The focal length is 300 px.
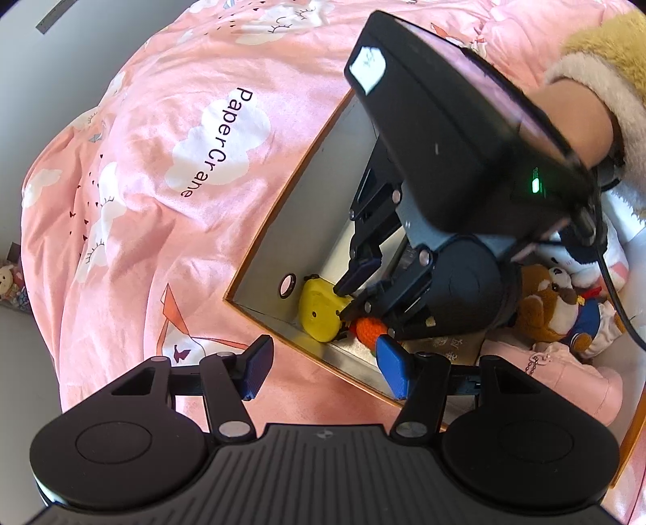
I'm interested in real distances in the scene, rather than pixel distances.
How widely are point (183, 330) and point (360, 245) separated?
7.93 inches

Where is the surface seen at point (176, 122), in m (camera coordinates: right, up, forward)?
(-0.208, 0.208, 0.353)

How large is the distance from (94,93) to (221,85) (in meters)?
1.538

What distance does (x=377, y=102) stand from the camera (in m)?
0.092

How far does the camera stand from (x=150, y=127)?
35.5 cm

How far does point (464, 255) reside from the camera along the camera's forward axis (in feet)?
0.407

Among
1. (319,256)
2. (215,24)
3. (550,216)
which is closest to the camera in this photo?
(550,216)

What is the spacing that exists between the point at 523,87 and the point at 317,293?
1.235 ft

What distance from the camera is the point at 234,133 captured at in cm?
36.0

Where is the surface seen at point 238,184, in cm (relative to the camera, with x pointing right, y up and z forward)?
(-10.4, 10.3, 34.6)

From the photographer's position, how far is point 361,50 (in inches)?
3.78

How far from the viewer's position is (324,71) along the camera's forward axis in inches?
13.31

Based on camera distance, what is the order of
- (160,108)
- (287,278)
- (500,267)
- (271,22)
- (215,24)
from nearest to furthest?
(500,267) → (287,278) → (160,108) → (271,22) → (215,24)

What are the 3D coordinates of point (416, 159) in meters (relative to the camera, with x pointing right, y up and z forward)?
(0.026, 0.031, 0.079)

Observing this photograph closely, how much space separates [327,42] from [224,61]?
0.164m

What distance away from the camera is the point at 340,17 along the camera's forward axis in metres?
0.410

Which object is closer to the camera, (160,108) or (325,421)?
(325,421)

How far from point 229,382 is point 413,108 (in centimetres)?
9.8

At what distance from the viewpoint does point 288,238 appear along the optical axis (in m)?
0.227

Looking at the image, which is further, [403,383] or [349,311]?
[349,311]

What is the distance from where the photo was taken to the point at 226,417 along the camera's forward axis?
0.064m

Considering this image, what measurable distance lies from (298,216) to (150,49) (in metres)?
0.940

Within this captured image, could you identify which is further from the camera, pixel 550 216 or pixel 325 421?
pixel 325 421
